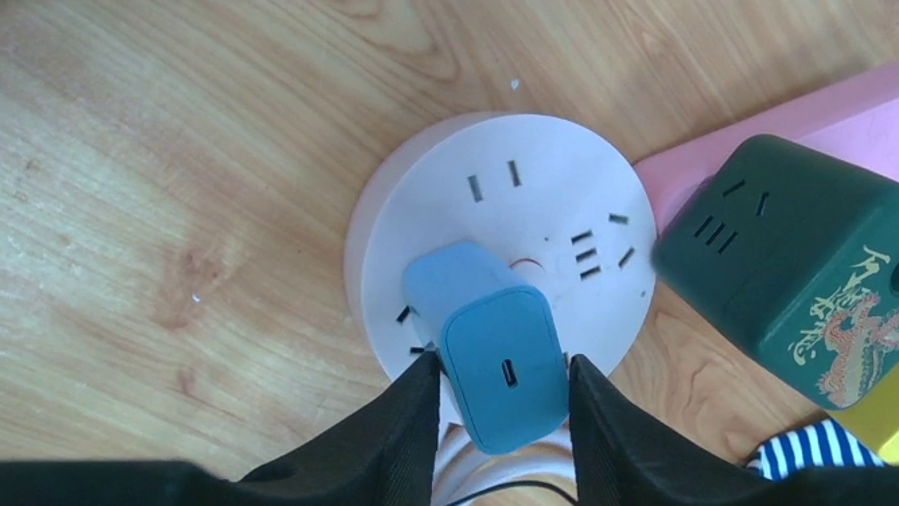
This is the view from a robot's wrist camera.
Operator: To list the blue charger plug seen at <483, 312> after the green cube socket seen at <805, 252> when naming things across the image from one edge to the other, which edge, left or right, do you begin at?
Robot: right
Operator: Suppose a calibration error shifted a marker from the green cube socket seen at <805, 252> to the blue charger plug seen at <483, 312>. In which direction is the shift, right or left?
Robot: left
